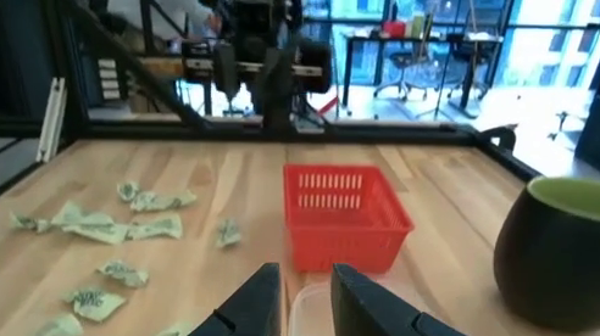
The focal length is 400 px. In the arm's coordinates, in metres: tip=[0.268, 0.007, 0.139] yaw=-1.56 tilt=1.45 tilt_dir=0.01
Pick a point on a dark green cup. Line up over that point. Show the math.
Dark green cup: at (583, 248)
Spot straight below the gripper: below the image
Gap right in the image ≈ 0.196 m
Gap up in the image ≈ 0.140 m
Image right, in the arm's axes = (cos(yaw), sin(yaw)) = (cos(-1.56), sin(-1.56)) = (0.011, -1.000)
Image up, in the arm's axes = (-sin(yaw), cos(yaw)) = (1.000, 0.011)
Move = gap right · image right + gap up · image up = 0.196 · (0.011, -1.000) + 0.140 · (1.000, 0.011) = (0.142, -0.194) m
Target = tip + move = (0.268, 0.007) + (0.142, -0.194) = (0.410, -0.187) m
Length of the move = √(0.142² + (-0.194)²) = 0.240 m
Lined up before moving (within 0.02 m)? 0.240 ≥ 0.02, so no
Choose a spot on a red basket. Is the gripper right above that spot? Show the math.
Red basket: at (346, 217)
Spot straight below the gripper: below the image
Gap right in the image ≈ 0.069 m
Gap up in the image ≈ 0.330 m
Image right, in the arm's axes = (cos(yaw), sin(yaw)) = (cos(-1.56), sin(-1.56)) = (0.011, -1.000)
Image up, in the arm's axes = (-sin(yaw), cos(yaw)) = (1.000, 0.011)
Move = gap right · image right + gap up · image up = 0.069 · (0.011, -1.000) + 0.330 · (1.000, 0.011) = (0.331, -0.065) m
Target = tip + move = (0.268, 0.007) + (0.331, -0.065) = (0.599, -0.058) m
Length of the move = √(0.331² + (-0.065)²) = 0.337 m
Lined up (within 0.02 m)? 0.337 ≥ 0.02, so no
